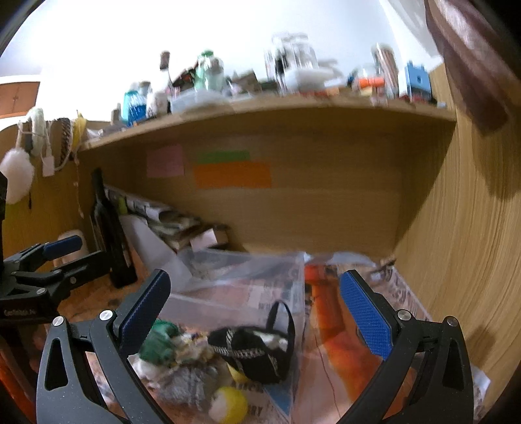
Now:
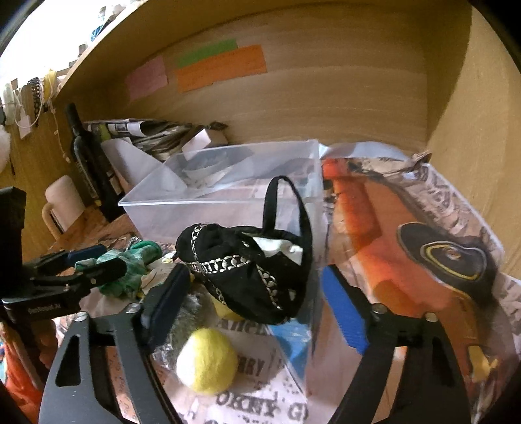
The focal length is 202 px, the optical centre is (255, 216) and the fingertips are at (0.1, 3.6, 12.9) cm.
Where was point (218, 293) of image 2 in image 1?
[240, 367]
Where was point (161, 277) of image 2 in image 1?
[191, 354]
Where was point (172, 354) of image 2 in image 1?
[203, 401]
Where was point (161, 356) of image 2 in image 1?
[195, 403]
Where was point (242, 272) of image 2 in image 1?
[259, 357]
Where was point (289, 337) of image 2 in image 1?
[278, 392]
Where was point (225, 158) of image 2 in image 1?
[226, 258]
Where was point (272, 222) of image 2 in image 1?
[271, 326]
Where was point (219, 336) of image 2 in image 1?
[237, 393]
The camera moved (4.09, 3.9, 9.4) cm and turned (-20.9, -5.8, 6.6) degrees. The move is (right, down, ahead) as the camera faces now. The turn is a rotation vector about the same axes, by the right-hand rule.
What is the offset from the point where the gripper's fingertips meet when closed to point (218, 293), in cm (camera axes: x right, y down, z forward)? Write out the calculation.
In image 1: (240, 367)
Lens distortion: large, but it has little effect on this depth
Without the rotation = (240, 367) rotated by (20.9, 5.8, -6.6) degrees = (272, 273)
Shift in x = 272 − 218 = 54 px
Pixels from centre = 272 − 255 = 17 px
Depth = (focal length × move right − pixels from centre × move ahead) / shift = (202 × 4.09 − 17 × 9.4) / 54 = (826.18 − 159.8) / 54 = 666.38 / 54 = 12.3 cm
Right of the camera ≈ -2.4 cm
Down from the camera ≈ 5.0 cm
Offset = (right, down, depth) − fingertips = (-2.4, 5.0, 12.3) − (0.1, 3.6, 12.9) = (-2.5, 1.4, -0.6) cm
If I closed now, would that point be between the fingertips? maybe
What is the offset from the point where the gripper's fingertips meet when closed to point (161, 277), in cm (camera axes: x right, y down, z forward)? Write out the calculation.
In image 1: (191, 354)
Lens distortion: large, but it has little effect on this depth
Without the rotation = (191, 354) rotated by (20.9, 5.8, -6.6) degrees = (231, 267)
Shift in x = 231 − 161 = 70 px
Pixels from centre = 231 − 255 = -24 px
Depth = (focal length × move right − pixels from centre × move ahead) / shift = (202 × 4.09 − (-24) × 9.4) / 70 = (826.18 − (-225.6)) / 70 = 1051.78 / 70 = 15.0 cm
Right of the camera ≈ -7.9 cm
Down from the camera ≈ 5.1 cm
Offset = (right, down, depth) − fingertips = (-7.9, 5.1, 15.0) − (0.1, 3.6, 12.9) = (-8.0, 1.5, 2.1) cm
If I closed now, would that point be between the fingertips? no
